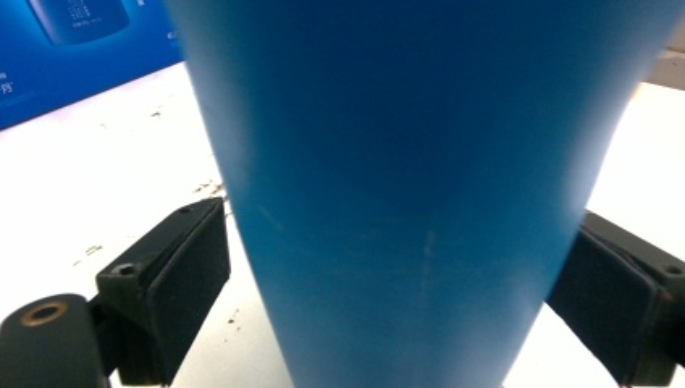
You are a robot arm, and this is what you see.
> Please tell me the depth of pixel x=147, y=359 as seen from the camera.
0.066 m.
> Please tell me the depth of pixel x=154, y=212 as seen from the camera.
0.213 m.
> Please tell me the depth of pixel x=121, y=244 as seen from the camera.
0.195 m.
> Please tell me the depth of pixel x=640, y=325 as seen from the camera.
0.062 m.
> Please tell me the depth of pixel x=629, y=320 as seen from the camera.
0.064 m.
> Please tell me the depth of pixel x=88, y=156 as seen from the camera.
0.260 m.
